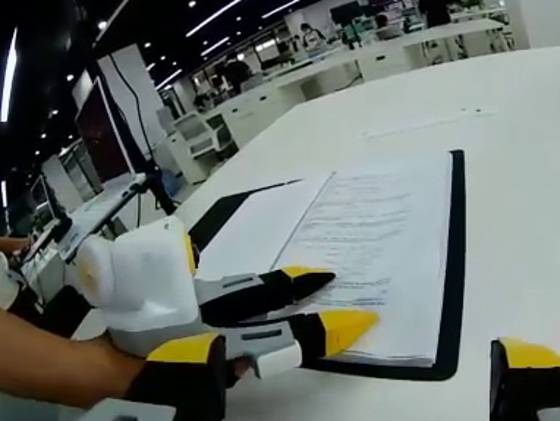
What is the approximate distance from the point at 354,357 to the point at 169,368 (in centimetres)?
13.6

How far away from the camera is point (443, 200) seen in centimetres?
28.8

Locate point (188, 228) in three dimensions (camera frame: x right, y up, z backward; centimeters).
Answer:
(-19.0, -3.5, -61.8)

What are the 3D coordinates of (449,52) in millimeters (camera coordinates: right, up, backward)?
(2359, 2382, -3621)

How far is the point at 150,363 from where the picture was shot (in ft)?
0.399

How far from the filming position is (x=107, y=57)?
4.012 m

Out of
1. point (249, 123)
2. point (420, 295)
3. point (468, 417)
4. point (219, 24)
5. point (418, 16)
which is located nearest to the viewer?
point (468, 417)

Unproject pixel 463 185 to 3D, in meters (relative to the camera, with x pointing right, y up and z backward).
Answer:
(0.204, 0.029, -0.301)

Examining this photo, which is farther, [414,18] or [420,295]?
[414,18]

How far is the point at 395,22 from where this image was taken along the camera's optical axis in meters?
3.568

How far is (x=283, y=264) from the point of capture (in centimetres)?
33.2

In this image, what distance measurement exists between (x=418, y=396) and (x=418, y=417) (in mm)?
15

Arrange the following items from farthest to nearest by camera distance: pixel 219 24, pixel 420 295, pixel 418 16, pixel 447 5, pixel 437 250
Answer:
pixel 219 24 → pixel 418 16 → pixel 447 5 → pixel 437 250 → pixel 420 295

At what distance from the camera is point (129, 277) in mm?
155

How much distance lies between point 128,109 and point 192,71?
207.9 centimetres

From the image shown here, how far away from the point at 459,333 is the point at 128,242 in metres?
0.218

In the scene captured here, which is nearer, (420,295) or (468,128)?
(420,295)

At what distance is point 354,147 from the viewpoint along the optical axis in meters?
0.551

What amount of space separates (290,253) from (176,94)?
6.395m

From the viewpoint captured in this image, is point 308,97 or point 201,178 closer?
point 308,97

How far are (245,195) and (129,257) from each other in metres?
0.444

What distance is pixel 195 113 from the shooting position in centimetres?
325.3

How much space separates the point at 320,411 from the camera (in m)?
0.182
